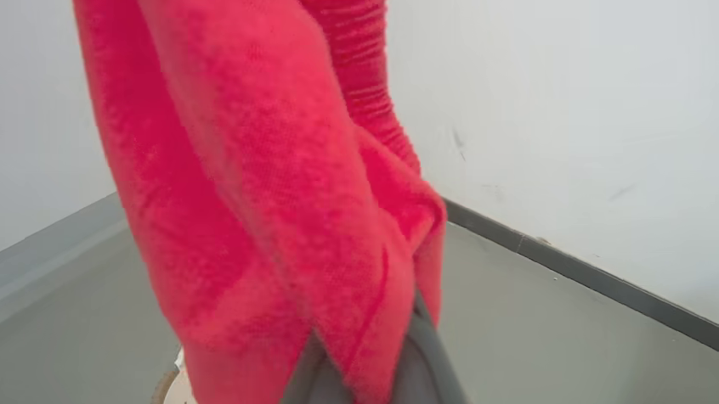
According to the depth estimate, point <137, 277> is 769 millimeters from the camera.
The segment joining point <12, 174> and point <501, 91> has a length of 779 millimeters.
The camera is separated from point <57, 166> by 711 millimeters.
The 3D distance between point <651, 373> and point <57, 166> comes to 1016 millimeters.
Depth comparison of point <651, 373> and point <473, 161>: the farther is point <473, 161>.
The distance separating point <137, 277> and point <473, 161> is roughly 656 millimeters.
